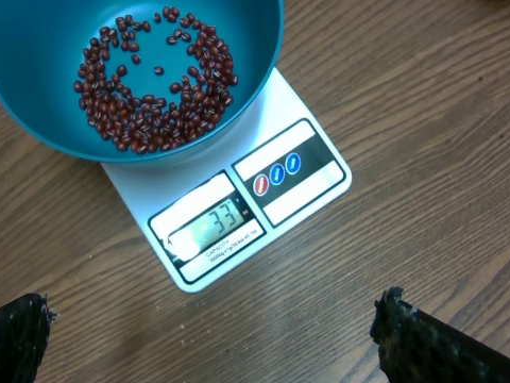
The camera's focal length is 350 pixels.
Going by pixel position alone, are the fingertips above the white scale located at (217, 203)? No.
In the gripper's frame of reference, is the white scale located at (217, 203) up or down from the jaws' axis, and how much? Move 4.5 centimeters down.
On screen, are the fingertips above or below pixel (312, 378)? The fingertips appear above pixel (312, 378) in the camera image.
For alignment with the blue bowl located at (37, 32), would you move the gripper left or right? Left.
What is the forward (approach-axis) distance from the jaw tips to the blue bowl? Roughly 17.4 centimeters.
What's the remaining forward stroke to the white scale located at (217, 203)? Approx. 15.0 centimeters.
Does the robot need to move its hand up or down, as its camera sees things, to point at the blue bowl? Direction: up.
